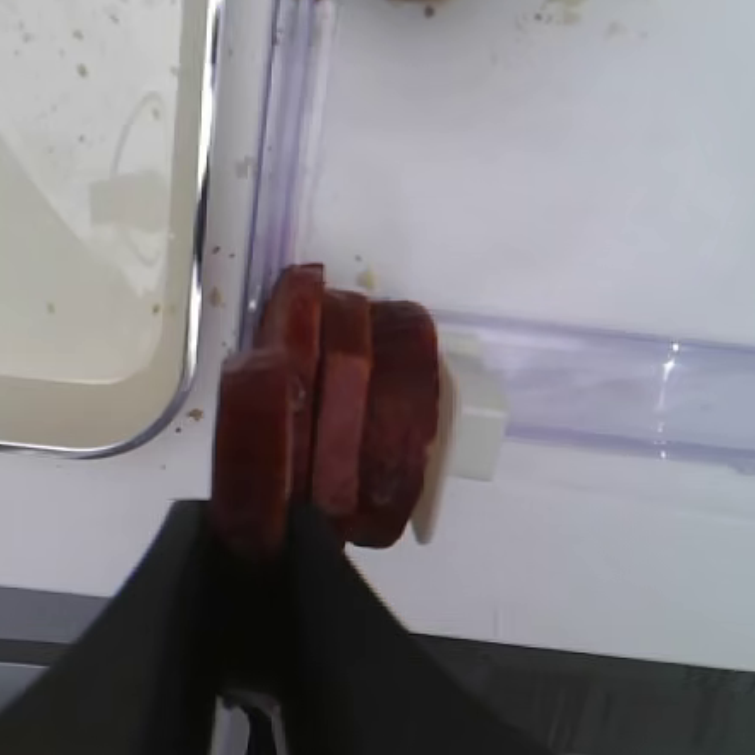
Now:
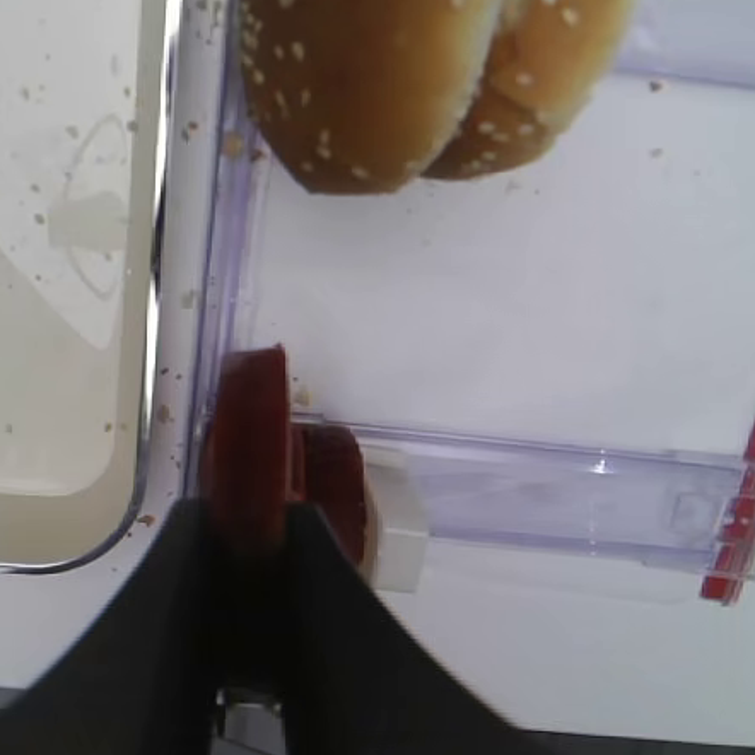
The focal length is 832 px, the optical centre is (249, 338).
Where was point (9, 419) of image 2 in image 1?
[51, 297]
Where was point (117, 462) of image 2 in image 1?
[164, 346]
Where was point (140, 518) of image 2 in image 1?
[189, 411]
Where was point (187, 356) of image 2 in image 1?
[240, 231]
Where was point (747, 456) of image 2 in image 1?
out of view
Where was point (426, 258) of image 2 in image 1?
[509, 117]
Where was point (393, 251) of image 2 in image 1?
[472, 109]
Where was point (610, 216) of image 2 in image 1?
[721, 67]
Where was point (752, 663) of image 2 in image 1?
out of view
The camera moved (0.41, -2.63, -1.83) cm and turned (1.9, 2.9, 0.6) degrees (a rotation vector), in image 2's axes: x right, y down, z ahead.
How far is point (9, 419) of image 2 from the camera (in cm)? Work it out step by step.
Same point in image 1: (51, 297)
Lens distortion: small
Corrected for the turn = (51, 297) rotated by (-1.9, -2.9, -0.6) degrees = (6, 327)
Disparity in y = 327 - 419 = -92 px
Pixels from centre = 327 - 338 = -11 px
Depth = (focal length · move down - pixels from centre · move ahead) / disparity = (832 · (-2.63) - (-11) · (-1.83)) / (-92) = (-2188.16 - 20.13) / (-92) = -2208.29 / (-92) = 24.0 cm
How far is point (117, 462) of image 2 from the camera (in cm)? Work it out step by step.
Same point in image 1: (164, 346)
Lens distortion: small
Corrected for the turn = (164, 346) rotated by (-1.9, -2.9, -0.6) degrees = (121, 375)
Disparity in y = 375 - 462 = -87 px
Pixels from centre = 375 - 338 = 37 px
Depth = (focal length · move down - pixels from centre · move ahead) / disparity = (832 · (-2.63) - 37 · (-1.83)) / (-87) = (-2188.16 - (-67.71)) / (-87) = -2120.45 / (-87) = 24.4 cm
